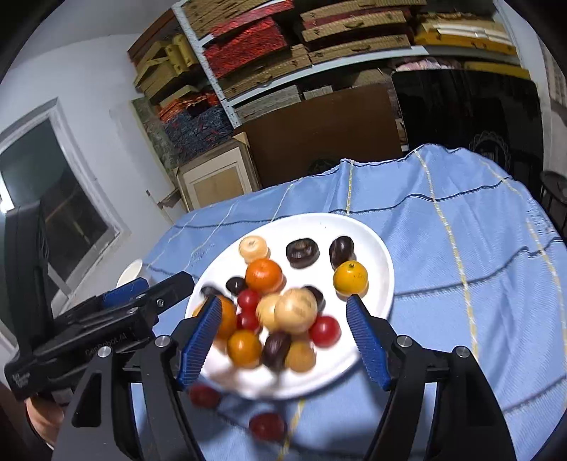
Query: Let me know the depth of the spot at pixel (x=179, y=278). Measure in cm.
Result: 14.1
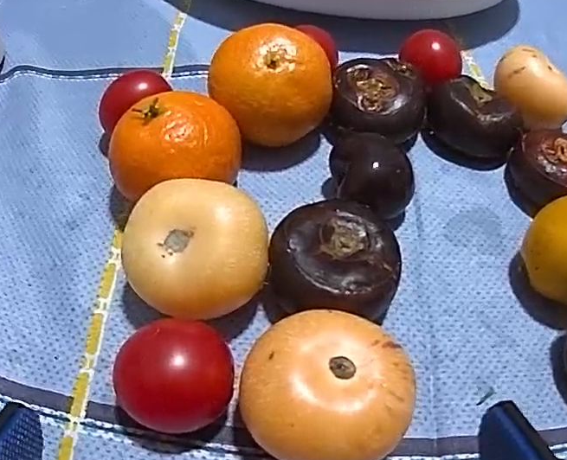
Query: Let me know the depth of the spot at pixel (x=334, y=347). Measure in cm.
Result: 12.5
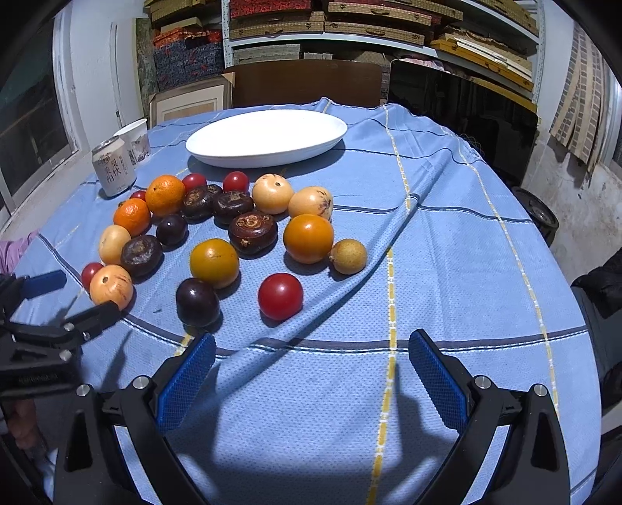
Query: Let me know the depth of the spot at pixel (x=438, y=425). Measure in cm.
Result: 10.4
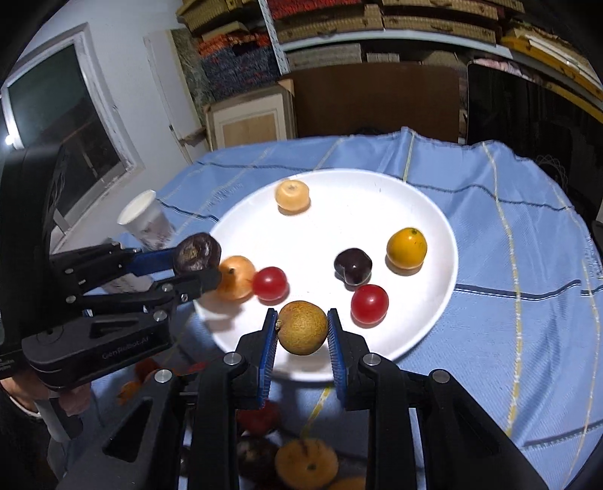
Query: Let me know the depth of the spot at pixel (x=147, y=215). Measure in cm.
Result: 26.8
